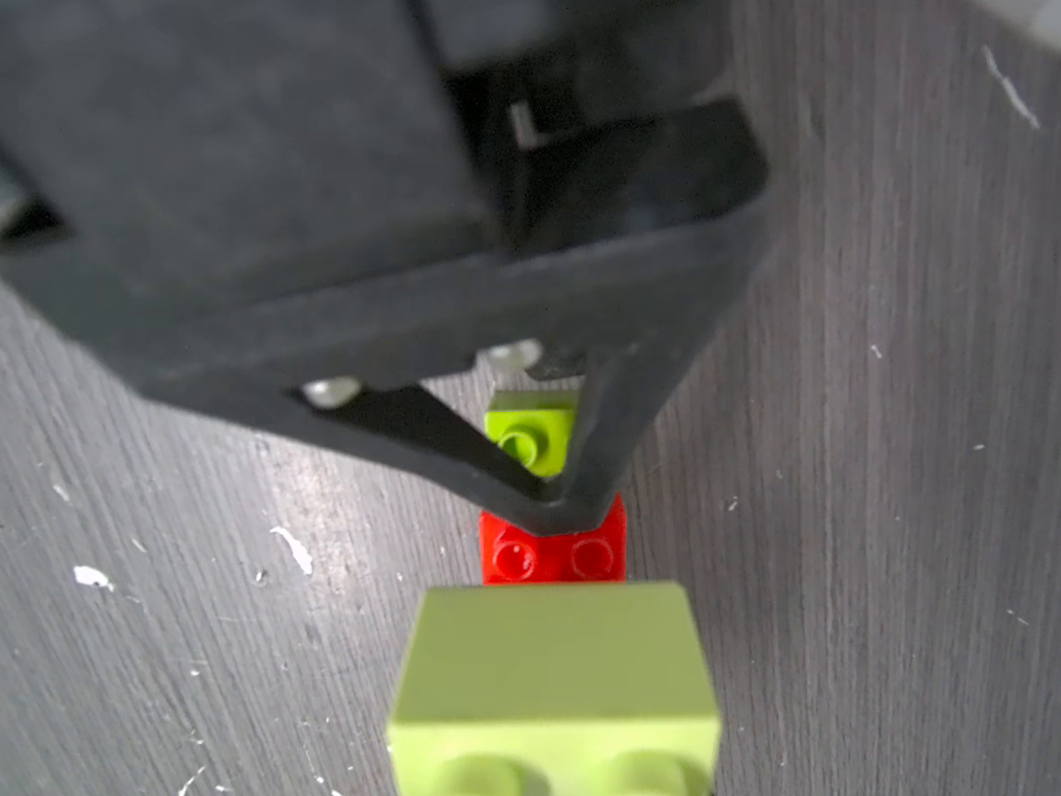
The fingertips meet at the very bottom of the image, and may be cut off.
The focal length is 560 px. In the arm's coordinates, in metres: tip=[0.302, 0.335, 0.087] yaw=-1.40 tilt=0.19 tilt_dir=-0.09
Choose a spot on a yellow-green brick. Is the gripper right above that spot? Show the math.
Yellow-green brick: pixel (554, 731)
Where the gripper would land: (563, 559)
Gap right in the picture ≈ -0.004 m
Gap up in the picture ≈ 0.036 m (measured parallel to the ground, though from here the point appears below the landing spot)
Picture right, in the arm's axes = (cos(yaw), sin(yaw)) = (cos(-1.40), sin(-1.40)) = (0.170, -0.985)
Picture up, in the arm's axes = (-sin(yaw), cos(yaw)) = (0.985, 0.170)
Move = gap right × picture right + gap up × picture up = -0.004 × (0.170, -0.985) + 0.036 × (0.985, 0.170) = (0.035, 0.010) m
Target = tip + move = (0.302, 0.335) + (0.035, 0.010) = (0.337, 0.345) m
Distance to move = √(0.035² + 0.010²) = 0.036 m
Lined up (within 0.02 m)? 0.036 ≥ 0.02, so no
